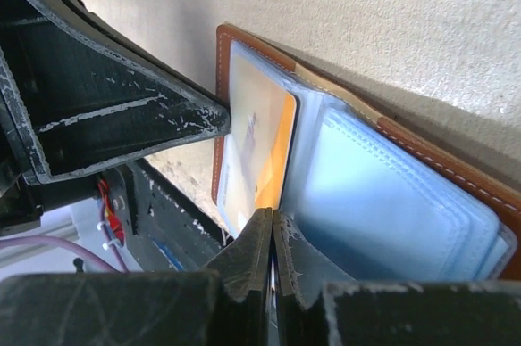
Work out how far the thin credit card is from the camera's viewpoint. (Unit: inches) Roughly is fine.

Maybe 6in.

